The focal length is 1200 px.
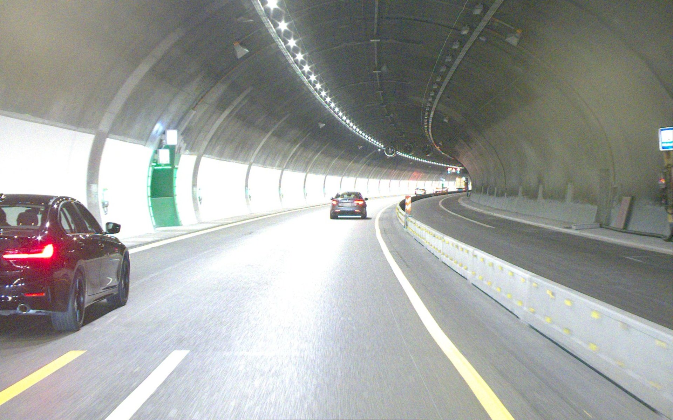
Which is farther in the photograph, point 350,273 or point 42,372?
point 350,273

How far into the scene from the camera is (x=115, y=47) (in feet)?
95.3

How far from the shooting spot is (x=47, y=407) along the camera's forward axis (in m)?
8.29

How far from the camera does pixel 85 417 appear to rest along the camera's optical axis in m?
7.94

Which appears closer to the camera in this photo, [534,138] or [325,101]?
[534,138]

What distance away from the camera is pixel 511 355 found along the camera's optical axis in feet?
36.6

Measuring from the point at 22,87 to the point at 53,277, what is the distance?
1421cm

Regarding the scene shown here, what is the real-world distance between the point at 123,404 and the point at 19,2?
14141 millimetres

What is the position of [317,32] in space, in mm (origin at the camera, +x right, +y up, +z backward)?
(-669, 6797, -47268)

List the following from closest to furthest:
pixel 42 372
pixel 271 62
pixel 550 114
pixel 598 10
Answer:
pixel 42 372 → pixel 598 10 → pixel 271 62 → pixel 550 114

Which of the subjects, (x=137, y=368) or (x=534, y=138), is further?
(x=534, y=138)

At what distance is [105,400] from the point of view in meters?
8.60

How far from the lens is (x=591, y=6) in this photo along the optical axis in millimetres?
32573

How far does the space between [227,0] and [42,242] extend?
23.1 meters

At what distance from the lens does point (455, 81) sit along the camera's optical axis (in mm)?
65770

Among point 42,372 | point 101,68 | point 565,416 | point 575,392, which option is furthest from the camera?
point 101,68

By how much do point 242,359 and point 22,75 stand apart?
14797mm

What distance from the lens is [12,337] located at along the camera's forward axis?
1219cm

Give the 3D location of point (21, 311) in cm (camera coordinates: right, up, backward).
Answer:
(-283, -95, -1085)

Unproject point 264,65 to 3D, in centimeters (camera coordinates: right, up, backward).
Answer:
(-285, 568, -4904)

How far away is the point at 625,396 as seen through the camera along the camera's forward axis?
901 cm

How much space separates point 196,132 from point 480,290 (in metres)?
31.0

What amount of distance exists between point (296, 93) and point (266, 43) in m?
20.2
